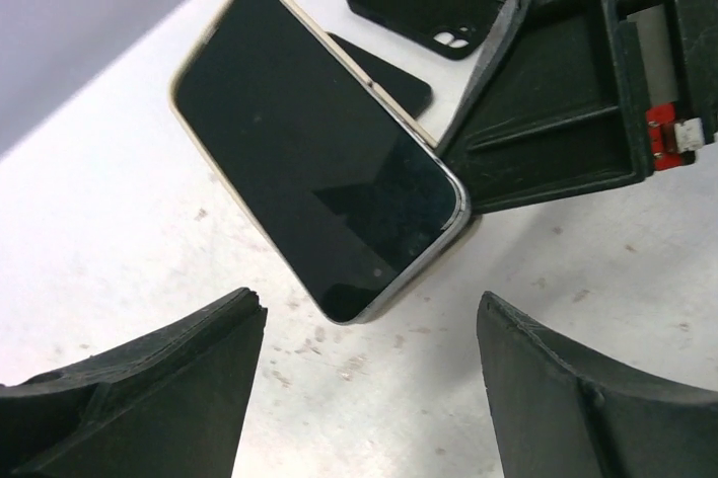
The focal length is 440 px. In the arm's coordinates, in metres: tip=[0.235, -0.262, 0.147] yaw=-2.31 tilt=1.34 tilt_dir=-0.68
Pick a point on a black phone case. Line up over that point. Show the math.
Black phone case: at (409, 90)
Going straight down, the gripper lands at: (372, 306)
Error right in the picture ≈ -0.005 m, ignoring height (the point only appears right of the landing spot because of the viewpoint)
Error up in the picture ≈ 0.216 m
Picture right, in the arm's axes = (cos(yaw), sin(yaw)) = (cos(-2.31), sin(-2.31)) = (-0.674, -0.739)
Picture up, in the arm's axes = (-sin(yaw), cos(yaw)) = (0.739, -0.674)
Move = error right × picture right + error up × picture up = -0.005 × (-0.674, -0.739) + 0.216 × (0.739, -0.674) = (0.163, -0.142) m
Target = tip + move = (0.235, -0.262) + (0.163, -0.142) = (0.398, -0.404) m
Length of the move = √(0.163² + (-0.142)²) = 0.216 m
Lined up before the move (within 0.02 m)? 0.216 ≥ 0.02, so no
